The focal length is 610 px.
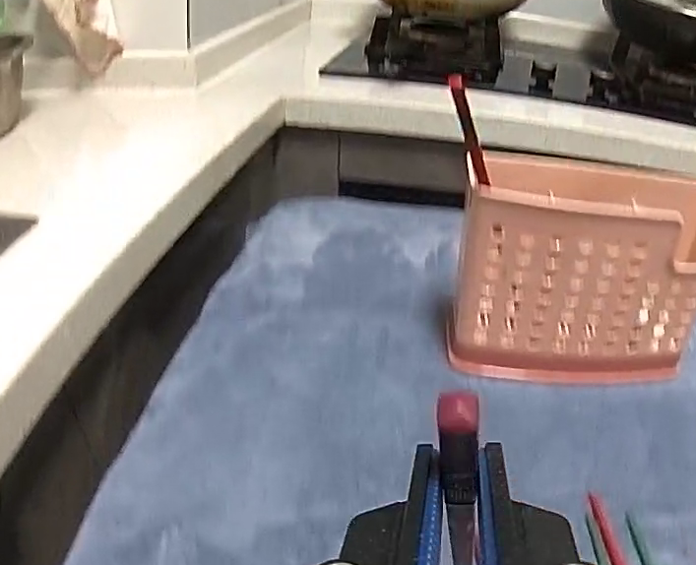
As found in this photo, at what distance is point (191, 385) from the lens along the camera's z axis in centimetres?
42.2

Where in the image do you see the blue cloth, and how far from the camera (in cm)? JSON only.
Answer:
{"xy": [310, 354], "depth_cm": 44.9}

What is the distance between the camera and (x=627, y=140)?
2.342 ft

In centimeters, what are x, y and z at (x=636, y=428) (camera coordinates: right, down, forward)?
(19.9, 10.3, 38.0)

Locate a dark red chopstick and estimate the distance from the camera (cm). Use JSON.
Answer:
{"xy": [460, 443], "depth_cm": 11.5}

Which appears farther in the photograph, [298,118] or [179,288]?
[298,118]

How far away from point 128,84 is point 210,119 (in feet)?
0.71

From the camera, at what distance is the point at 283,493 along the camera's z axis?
0.35m

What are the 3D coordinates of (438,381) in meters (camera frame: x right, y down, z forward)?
(0.064, 0.070, 0.425)

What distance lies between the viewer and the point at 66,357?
1.280ft

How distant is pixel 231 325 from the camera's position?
0.48 m

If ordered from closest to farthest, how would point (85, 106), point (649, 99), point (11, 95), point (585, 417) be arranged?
point (585, 417), point (11, 95), point (85, 106), point (649, 99)

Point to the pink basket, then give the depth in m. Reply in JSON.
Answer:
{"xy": [586, 285], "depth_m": 0.375}

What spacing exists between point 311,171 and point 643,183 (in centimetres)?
53.6

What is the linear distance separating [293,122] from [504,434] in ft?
1.82

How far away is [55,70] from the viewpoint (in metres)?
0.83

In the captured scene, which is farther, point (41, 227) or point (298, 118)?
point (298, 118)

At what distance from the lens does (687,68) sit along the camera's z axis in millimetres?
895

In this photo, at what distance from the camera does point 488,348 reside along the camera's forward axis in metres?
0.42

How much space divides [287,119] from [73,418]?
51.1 centimetres
